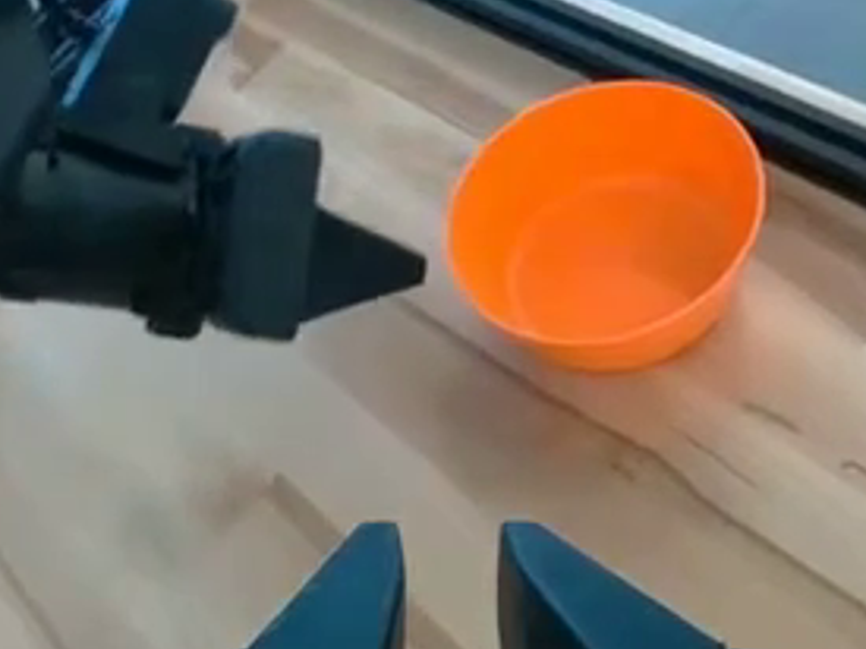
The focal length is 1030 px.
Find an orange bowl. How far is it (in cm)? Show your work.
Position in the image: (606, 209)
Opposite edges: (481, 155), (731, 281)
Size in the image = sqrt((731 - 481)**2 + (281 - 155)**2) = 280 px
True size ~ 11.1 cm
Depth = focal length * true size / size in the image = 1030 * 11.1 / 280 = 40.8 cm
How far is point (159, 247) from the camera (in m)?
0.32
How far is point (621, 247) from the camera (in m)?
0.42
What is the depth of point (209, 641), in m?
0.42
